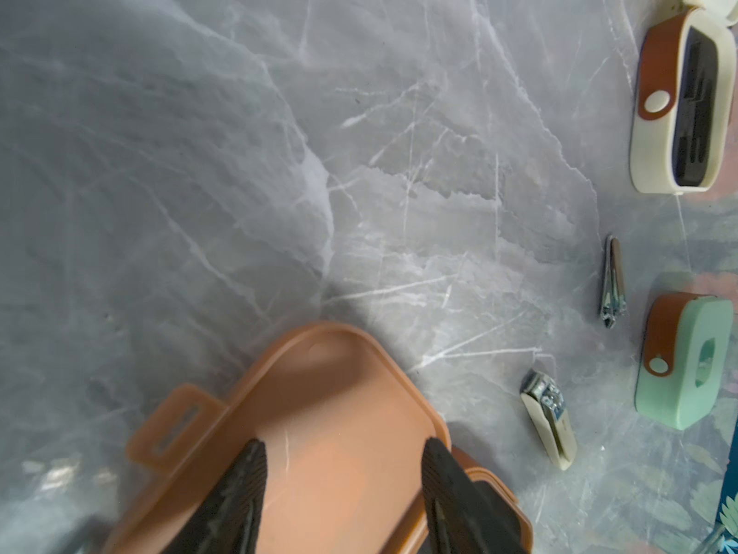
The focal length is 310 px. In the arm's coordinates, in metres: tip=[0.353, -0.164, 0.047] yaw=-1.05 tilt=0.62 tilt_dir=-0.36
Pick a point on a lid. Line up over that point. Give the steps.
Lid: pixel (329, 407)
Where the gripper would land: (319, 417)
Error right in the picture ≈ 0.004 m
Error up in the picture ≈ 0.002 m
Picture right, in the arm's axes = (cos(yaw), sin(yaw)) = (cos(-1.05), sin(-1.05)) = (0.498, -0.867)
Picture up, in the arm's axes = (-sin(yaw), cos(yaw)) = (0.867, 0.498)
Move = error right × picture right + error up × picture up = 0.004 × (0.498, -0.867) + 0.002 × (0.867, 0.498) = (0.004, -0.002) m
Target = tip + move = (0.353, -0.164) + (0.004, -0.002) = (0.357, -0.166) m
Length of the move = √(0.004² + (-0.002)²) = 0.004 m
Already lined up (within 0.02 m)? 0.004 < 0.02, so yes
